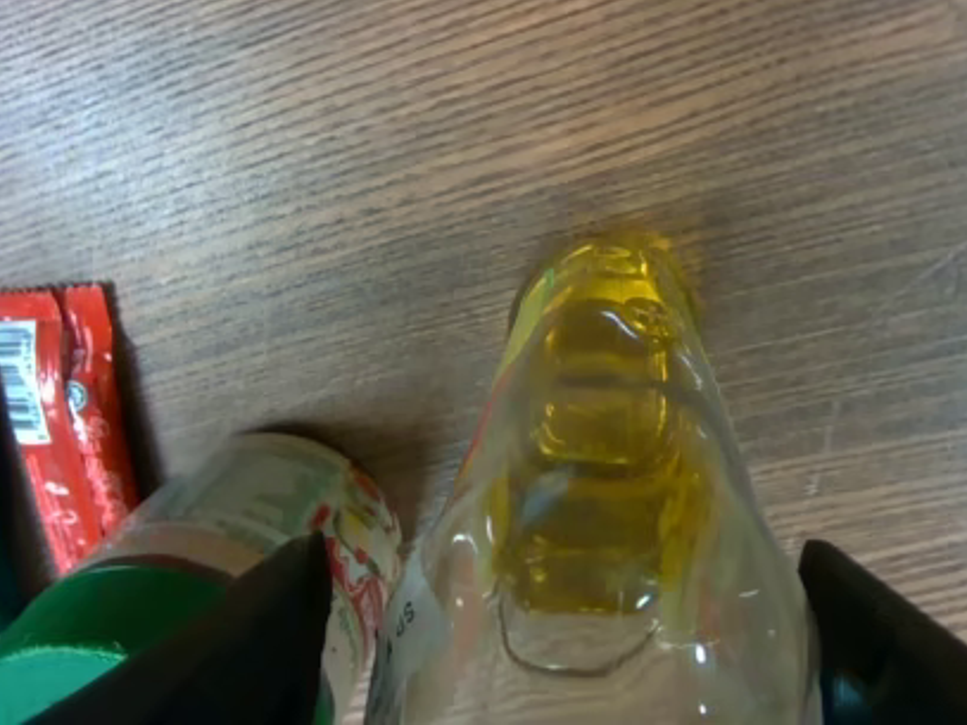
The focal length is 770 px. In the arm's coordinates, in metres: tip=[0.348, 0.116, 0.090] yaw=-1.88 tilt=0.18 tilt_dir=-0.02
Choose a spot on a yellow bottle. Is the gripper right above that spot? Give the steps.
Yellow bottle: pixel (597, 602)
Spot straight below the gripper: (558, 578)
Offset right in the picture ≈ 0.005 m
Offset up in the picture ≈ 0.009 m, ignoring height (the point only appears below the landing spot because of the viewpoint)
Picture right, in the arm's axes = (cos(yaw), sin(yaw)) = (cos(-1.88), sin(-1.88)) = (-0.304, -0.953)
Picture up, in the arm's axes = (-sin(yaw), cos(yaw)) = (0.953, -0.304)
Move = offset right * picture right + offset up * picture up = 0.005 * (-0.304, -0.953) + 0.009 * (0.953, -0.304) = (0.007, -0.008) m
Target = tip + move = (0.348, 0.116) + (0.007, -0.008) = (0.355, 0.108) m
Distance to move = sqrt(0.007^2 + (-0.008)^2) = 0.011 m
Lined up (within 0.02 m)? 0.011 < 0.02, so yes
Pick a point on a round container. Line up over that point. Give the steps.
Round container: pixel (274, 488)
Spot straight below the gripper: (558, 578)
Offset right in the picture ≈ -0.069 m
Offset up in the picture ≈ -0.030 m, ignoring height (the point only appears above the landing spot because of the viewpoint)
Picture right, in the arm's axes = (cos(yaw), sin(yaw)) = (cos(-1.88), sin(-1.88)) = (-0.304, -0.953)
Picture up, in the arm's axes = (-sin(yaw), cos(yaw)) = (0.953, -0.304)
Move = offset right * picture right + offset up * picture up = -0.069 * (-0.304, -0.953) + (-0.030) * (0.953, -0.304) = (-0.008, 0.075) m
Target = tip + move = (0.348, 0.116) + (-0.008, 0.075) = (0.340, 0.191) m
Distance to move = sqrt((-0.008)^2 + 0.075^2) = 0.075 m
Lined up to begin with (within 0.02 m)? 0.075 >= 0.02, so no
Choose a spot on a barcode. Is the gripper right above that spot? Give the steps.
Barcode: pixel (10, 333)
Spot straight below the gripper: (558, 578)
Offset right in the picture ≈ -0.147 m
Offset up in the picture ≈ -0.003 m
Picture right, in the arm's axes = (cos(yaw), sin(yaw)) = (cos(-1.88), sin(-1.88)) = (-0.304, -0.953)
Picture up, in the arm's axes = (-sin(yaw), cos(yaw)) = (0.953, -0.304)
Move = offset right * picture right + offset up * picture up = -0.147 * (-0.304, -0.953) + (-0.003) * (0.953, -0.304) = (0.042, 0.141) m
Target = tip + move = (0.348, 0.116) + (0.042, 0.141) = (0.390, 0.257) m
Distance to move = sqrt(0.042^2 + 0.141^2) = 0.147 m
Lined up (within 0.02 m)? 0.147 >= 0.02, so no
